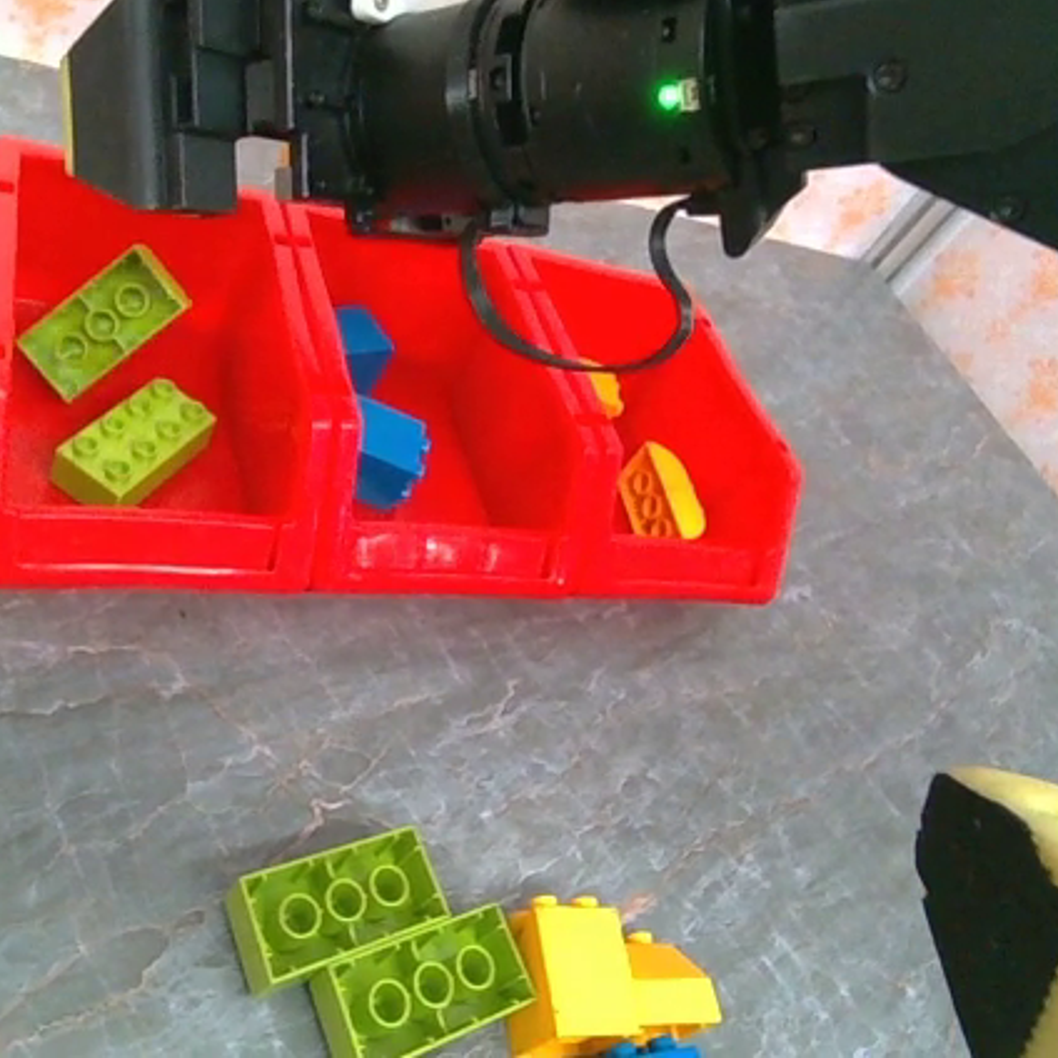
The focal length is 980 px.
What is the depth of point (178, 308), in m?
0.407
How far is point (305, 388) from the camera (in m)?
0.366
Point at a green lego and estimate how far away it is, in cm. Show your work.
Pixel: (145, 440)
Opposite edges: (69, 496), (199, 403)
Size in pixels = √((199 - 69)² + (496 - 403)²) = 160 px
Real size ≈ 6.5 cm
Distance = focal length × real size / size in pixels = 980 × 6.5 / 160 = 39.8 cm
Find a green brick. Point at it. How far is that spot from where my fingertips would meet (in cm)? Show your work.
Where the fingertips would meet: pixel (431, 825), depth ≈ 9.4 cm
Green brick: pixel (313, 909), depth ≈ 30.0 cm
Forward = object depth - fingertip depth = 30.0 - 9.4 = 20.6 cm
Right of the fingertips ≈ -3.4 cm
Down from the fingertips ≈ 10.3 cm
Total distance = √(forward² + right² + down²) = √(20.6² + (-3.4)² + 10.3²) = 23.3 cm
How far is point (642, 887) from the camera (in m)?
0.377
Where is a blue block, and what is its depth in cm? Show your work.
Pixel: (368, 348)
Opposite edges: (359, 309), (376, 384)
Size in pixels = √((376 - 359)² + (384 - 309)²) = 77 px
Real size ≈ 3.8 cm
Distance = focal length × real size / size in pixels = 980 × 3.8 / 77 = 48.4 cm
